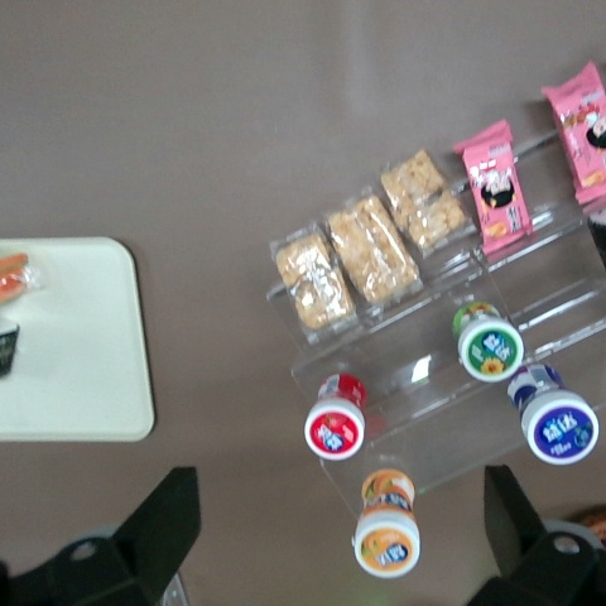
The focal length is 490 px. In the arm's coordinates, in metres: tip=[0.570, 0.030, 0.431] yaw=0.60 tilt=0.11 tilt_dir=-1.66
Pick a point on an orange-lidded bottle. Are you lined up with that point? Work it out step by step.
Orange-lidded bottle: at (389, 533)
Going straight down, the gripper lands at: (392, 279)
Error right in the image ≈ 0.002 m
Error up in the image ≈ -0.182 m
Image right, in the arm's axes = (cos(yaw), sin(yaw)) = (cos(0.60), sin(0.60)) = (0.825, 0.565)
Image up, in the arm's axes = (-sin(yaw), cos(yaw)) = (-0.565, 0.825)
Move = error right × image right + error up × image up = 0.002 × (0.825, 0.565) + (-0.182) × (-0.565, 0.825) = (0.104, -0.149) m
Target = tip + move = (0.570, 0.030) + (0.104, -0.149) = (0.674, -0.119) m
Distance to move = √(0.104² + (-0.149)²) = 0.182 m
Lined up (within 0.02 m)? 0.182 ≥ 0.02, so no
